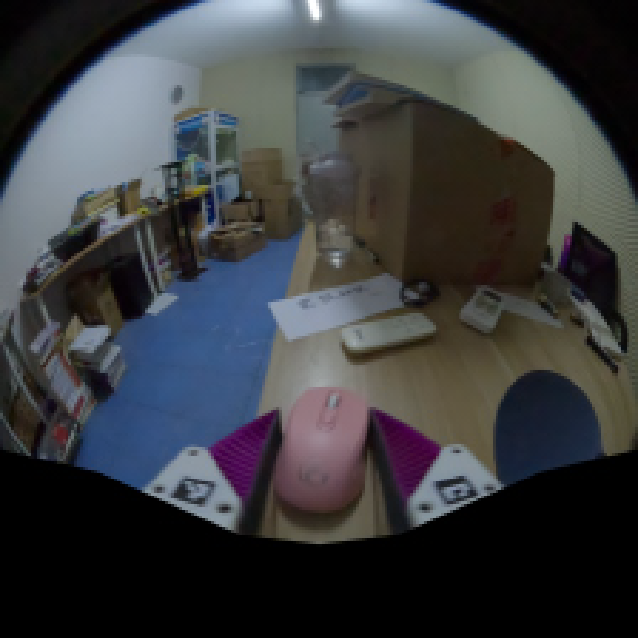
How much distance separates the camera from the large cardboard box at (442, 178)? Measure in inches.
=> approximately 11.5in
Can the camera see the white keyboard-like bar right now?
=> yes
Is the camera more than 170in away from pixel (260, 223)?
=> no
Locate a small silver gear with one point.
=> small silver gear not found
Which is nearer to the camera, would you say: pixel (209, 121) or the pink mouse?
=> the pink mouse
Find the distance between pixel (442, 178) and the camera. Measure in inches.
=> approximately 11.5in
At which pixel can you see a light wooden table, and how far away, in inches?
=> (428, 385), 9.0in
